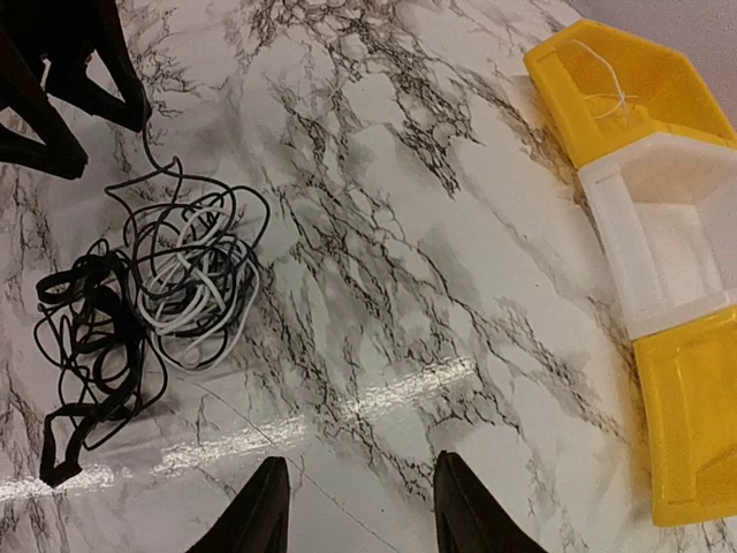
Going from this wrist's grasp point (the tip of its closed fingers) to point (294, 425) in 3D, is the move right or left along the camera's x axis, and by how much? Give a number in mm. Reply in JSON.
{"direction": "left", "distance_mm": 35}

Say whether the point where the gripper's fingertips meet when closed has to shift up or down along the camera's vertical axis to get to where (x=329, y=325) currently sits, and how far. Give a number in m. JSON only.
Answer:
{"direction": "up", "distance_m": 0.024}

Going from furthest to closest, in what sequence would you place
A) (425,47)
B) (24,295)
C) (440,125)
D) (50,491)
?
(425,47) → (440,125) → (24,295) → (50,491)

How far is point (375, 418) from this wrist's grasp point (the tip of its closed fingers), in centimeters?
10.7

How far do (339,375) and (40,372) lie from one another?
0.610 ft

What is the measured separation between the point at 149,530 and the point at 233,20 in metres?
0.403

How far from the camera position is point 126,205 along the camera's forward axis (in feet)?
0.751

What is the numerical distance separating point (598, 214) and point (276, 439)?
237 mm

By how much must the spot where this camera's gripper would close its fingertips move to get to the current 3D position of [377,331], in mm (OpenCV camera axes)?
(9, -20, 122)

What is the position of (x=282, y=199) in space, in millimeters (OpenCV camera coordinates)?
(-47, -45, 240)

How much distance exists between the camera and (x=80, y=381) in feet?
0.610

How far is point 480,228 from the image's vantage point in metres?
0.245

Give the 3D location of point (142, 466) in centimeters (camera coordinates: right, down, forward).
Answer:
(-11.7, 10.4, 17.5)

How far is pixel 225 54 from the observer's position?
0.287 m

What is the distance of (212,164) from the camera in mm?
245

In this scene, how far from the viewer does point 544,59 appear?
26.6cm

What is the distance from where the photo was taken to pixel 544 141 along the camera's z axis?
11.08 inches

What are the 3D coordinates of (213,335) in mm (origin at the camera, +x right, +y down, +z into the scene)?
(-79, 34, 205)

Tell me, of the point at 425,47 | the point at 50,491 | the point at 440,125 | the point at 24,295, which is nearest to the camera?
the point at 50,491

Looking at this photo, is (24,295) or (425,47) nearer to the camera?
(24,295)

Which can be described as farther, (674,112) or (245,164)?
(674,112)

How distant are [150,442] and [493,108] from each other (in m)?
0.331

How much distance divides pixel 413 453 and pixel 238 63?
1.009 ft

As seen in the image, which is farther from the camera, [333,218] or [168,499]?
[333,218]

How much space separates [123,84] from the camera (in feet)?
0.507

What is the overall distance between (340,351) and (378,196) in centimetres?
10.0

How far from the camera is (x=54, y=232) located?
8.55 inches
